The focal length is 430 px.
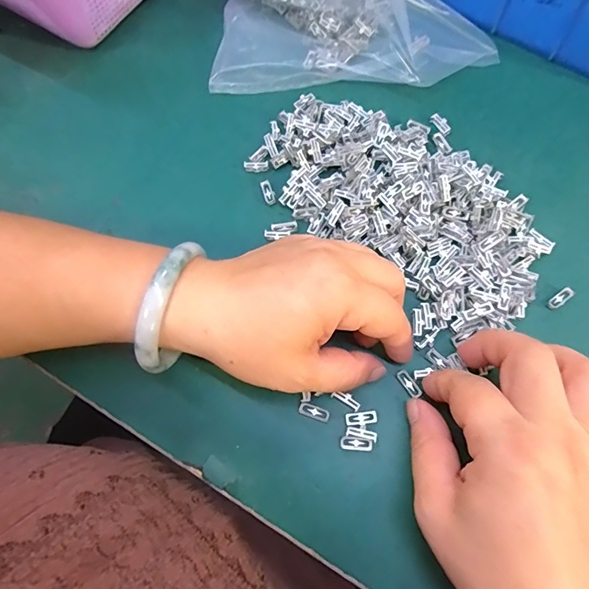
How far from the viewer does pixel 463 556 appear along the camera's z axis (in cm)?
16.8

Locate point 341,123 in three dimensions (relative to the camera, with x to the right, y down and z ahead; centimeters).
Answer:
(3.2, -11.6, 28.7)

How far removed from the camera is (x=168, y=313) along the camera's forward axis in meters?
0.196

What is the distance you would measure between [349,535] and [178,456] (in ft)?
0.321

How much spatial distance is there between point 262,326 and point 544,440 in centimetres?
12.1

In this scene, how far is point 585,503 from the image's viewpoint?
0.534ft

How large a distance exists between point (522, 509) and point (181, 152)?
279 mm

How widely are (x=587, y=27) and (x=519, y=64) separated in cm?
4.4

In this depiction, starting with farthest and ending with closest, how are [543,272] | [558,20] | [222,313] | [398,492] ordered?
[558,20]
[543,272]
[398,492]
[222,313]

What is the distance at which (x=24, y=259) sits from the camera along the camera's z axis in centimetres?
20.5

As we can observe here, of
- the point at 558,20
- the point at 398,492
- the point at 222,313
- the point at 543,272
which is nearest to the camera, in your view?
the point at 222,313

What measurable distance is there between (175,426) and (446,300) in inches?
6.68

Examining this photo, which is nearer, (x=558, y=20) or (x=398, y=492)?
(x=398, y=492)

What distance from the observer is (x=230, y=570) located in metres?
0.210

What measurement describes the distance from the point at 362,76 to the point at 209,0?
14.0 cm

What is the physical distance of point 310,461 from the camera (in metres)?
0.229

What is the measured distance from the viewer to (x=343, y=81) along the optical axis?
0.310 meters

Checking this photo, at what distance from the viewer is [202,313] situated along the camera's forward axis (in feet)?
0.640

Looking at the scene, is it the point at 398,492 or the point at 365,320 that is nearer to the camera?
the point at 365,320

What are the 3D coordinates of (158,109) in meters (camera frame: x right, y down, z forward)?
(-0.097, -0.133, 0.307)

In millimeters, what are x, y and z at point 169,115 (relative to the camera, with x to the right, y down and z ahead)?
(-88, -128, 305)

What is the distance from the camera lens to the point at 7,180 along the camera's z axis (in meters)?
0.298

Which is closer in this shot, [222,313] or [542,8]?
[222,313]
